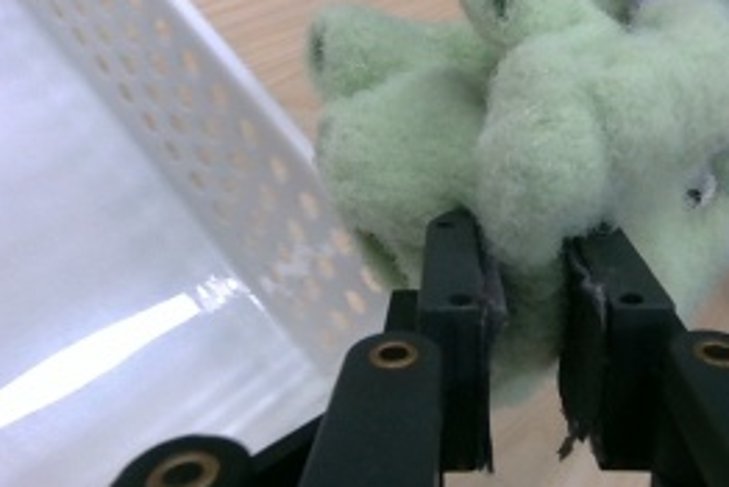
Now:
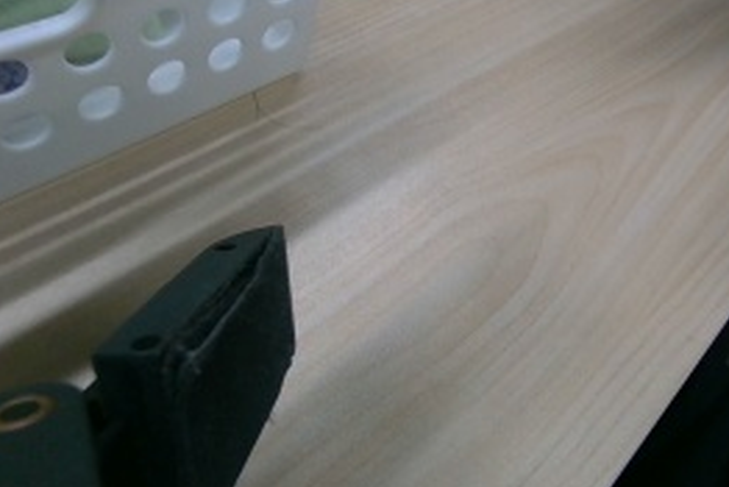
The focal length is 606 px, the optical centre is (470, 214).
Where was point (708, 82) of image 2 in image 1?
hidden
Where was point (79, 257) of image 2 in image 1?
out of view
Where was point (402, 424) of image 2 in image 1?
out of view
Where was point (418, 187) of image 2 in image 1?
hidden
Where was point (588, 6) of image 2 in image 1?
hidden
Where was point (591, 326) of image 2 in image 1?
out of view
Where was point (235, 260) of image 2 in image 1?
on the gripper
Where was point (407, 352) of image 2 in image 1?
out of view
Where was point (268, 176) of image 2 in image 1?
out of view
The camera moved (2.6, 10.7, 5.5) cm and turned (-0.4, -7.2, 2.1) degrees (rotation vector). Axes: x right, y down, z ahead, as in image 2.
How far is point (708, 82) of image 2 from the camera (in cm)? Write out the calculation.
In image 1: hidden, so can't triangulate
Estimated depth ~ 24.6 cm
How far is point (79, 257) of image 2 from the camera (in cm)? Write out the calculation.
In image 1: out of view, so can't triangulate
Estimated depth ~ 13.0 cm
